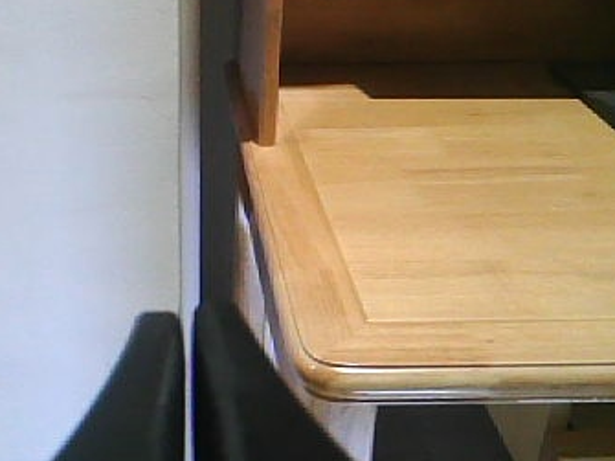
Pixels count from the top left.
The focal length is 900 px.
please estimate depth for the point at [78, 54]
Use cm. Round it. 68 cm.
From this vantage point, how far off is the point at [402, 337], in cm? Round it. 51 cm.
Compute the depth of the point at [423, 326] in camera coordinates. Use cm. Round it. 52 cm.
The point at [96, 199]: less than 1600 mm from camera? Yep.
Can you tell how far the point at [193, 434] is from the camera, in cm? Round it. 11 cm.
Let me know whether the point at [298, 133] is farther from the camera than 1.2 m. Nope.
